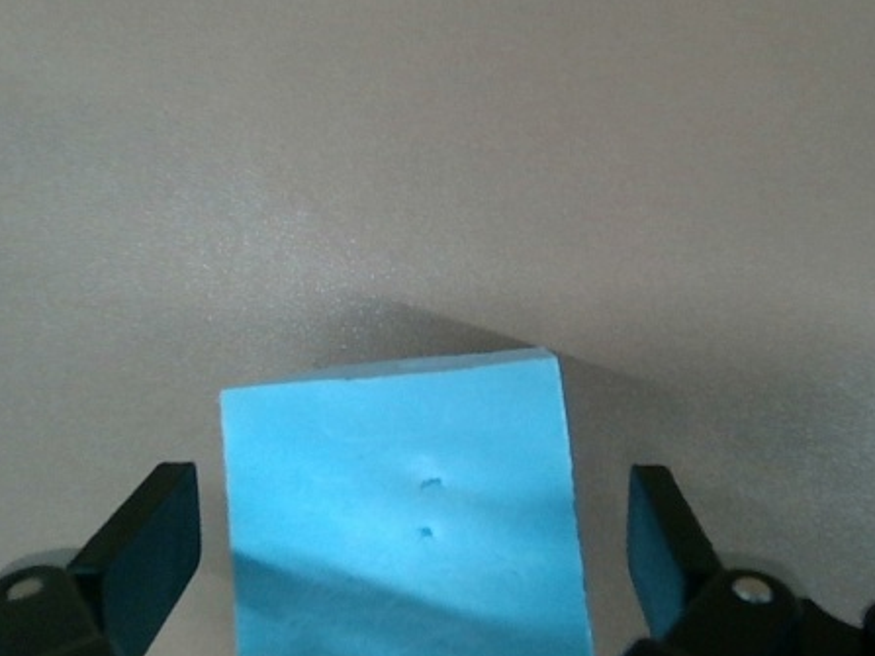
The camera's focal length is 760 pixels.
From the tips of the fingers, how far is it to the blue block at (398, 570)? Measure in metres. 0.033 m.
